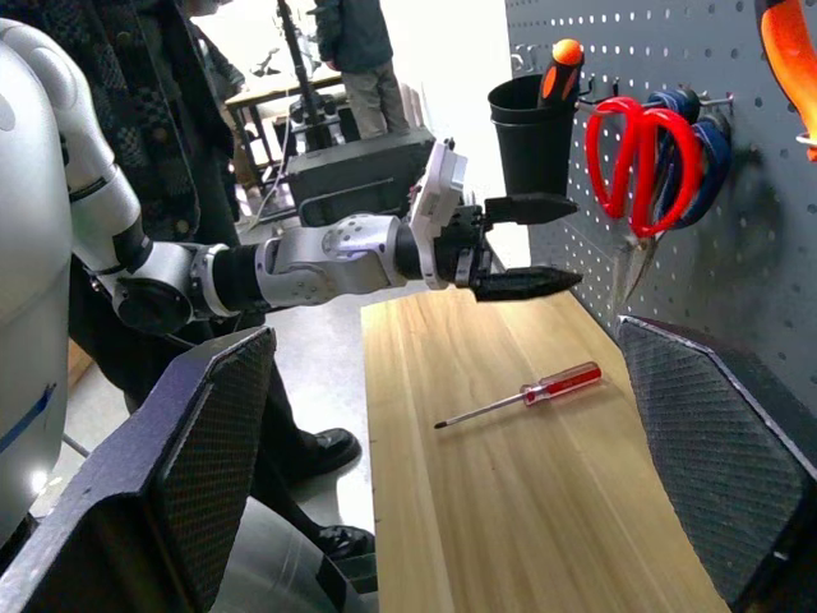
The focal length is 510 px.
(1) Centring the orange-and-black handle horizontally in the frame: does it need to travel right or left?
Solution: Left.
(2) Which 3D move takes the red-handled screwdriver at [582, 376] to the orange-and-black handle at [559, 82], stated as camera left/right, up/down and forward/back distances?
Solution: Left: 5.9 cm, up: 24.5 cm and back: 11.6 cm.
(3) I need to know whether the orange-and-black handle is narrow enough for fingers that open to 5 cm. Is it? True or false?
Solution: True.
